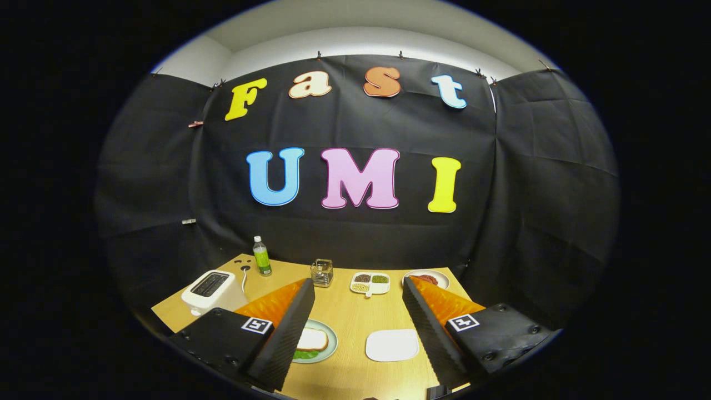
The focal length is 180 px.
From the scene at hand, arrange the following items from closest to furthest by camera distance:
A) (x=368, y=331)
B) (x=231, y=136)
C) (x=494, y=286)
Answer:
(x=368, y=331) < (x=494, y=286) < (x=231, y=136)

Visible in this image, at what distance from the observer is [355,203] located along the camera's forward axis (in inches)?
33.77

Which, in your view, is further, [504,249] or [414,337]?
[504,249]

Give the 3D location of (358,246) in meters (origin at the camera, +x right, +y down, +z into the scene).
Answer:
(-0.012, 0.225, 0.897)

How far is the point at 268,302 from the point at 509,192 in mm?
1086

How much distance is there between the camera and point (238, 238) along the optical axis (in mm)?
921

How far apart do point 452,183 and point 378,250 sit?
0.552 m

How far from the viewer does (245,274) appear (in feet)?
2.242

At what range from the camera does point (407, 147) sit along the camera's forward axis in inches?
31.78

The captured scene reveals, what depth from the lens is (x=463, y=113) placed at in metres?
0.758

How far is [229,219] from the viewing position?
0.896 metres

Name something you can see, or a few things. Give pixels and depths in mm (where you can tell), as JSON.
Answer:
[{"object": "bread slice", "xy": [312, 338], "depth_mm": 358}, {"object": "white tray", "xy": [392, 344]}, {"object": "toaster", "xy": [209, 289]}, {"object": "tabletop", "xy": [355, 310], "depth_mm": 537}]

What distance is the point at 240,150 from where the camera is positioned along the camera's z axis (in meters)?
0.817

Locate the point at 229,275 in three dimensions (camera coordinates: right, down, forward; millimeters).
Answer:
(-414, 247, 423)

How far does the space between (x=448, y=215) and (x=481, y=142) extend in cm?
51.8

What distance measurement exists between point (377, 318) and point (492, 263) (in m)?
0.749

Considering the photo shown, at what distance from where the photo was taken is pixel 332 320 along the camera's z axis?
48.0 cm

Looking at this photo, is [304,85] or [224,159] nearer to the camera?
[304,85]
